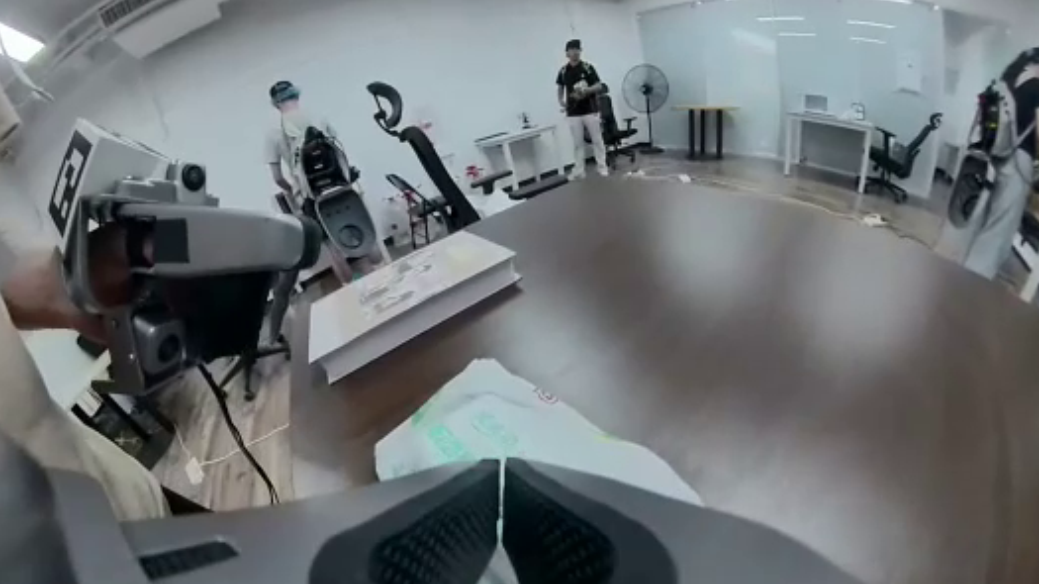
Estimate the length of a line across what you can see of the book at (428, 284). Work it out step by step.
Physical size ≈ 27.4 cm
Endpoints: (308, 351), (501, 245)
Size in pixels = sqrt((501 - 308)^2 + (351 - 245)^2) = 220 px
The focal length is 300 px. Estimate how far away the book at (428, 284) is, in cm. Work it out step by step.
Distance = focal length * physical size / size in pixels = 300 * 27.4 / 220 = 37.4 cm
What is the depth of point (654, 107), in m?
3.82
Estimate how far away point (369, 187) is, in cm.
286.9
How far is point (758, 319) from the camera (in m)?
0.23
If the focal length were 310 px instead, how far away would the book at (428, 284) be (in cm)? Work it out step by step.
Distance = focal length * physical size / size in pixels = 310 * 27.4 / 220 = 38.6 cm
